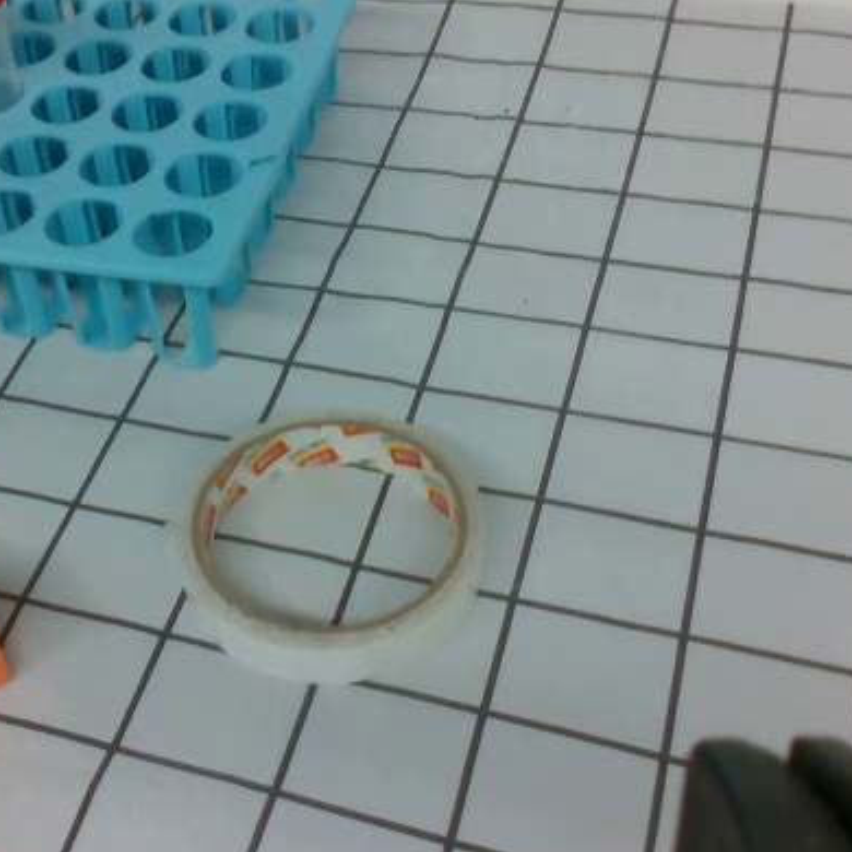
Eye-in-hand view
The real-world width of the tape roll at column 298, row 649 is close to 9 centimetres.
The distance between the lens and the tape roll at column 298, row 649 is 37 centimetres.
